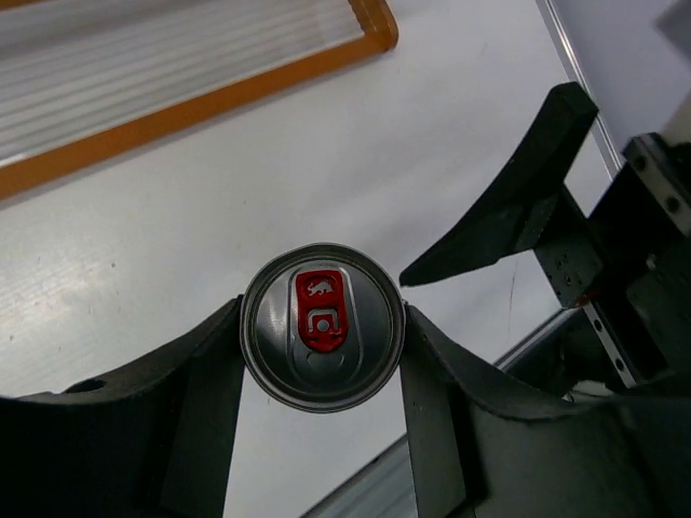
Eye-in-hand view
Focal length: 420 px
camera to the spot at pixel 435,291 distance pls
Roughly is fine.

Roughly 47 cm

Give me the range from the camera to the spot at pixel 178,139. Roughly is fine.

Roughly 38 cm

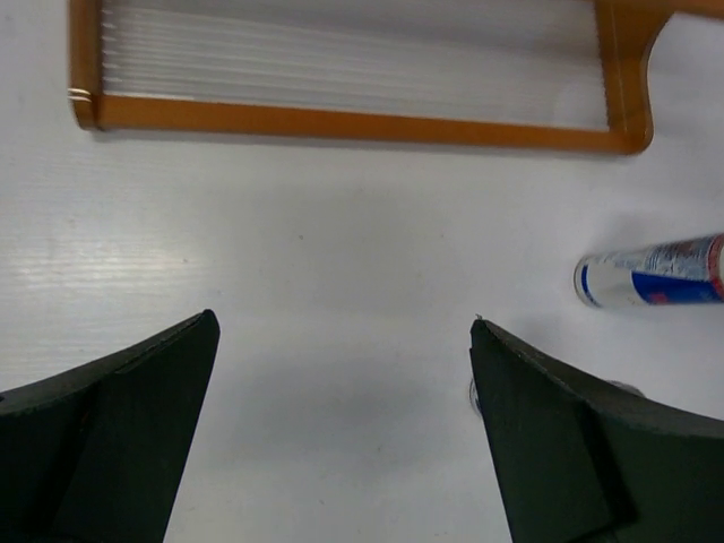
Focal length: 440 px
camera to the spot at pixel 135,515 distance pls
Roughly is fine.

Roughly 10 cm

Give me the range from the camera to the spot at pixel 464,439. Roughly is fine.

Roughly 38 cm

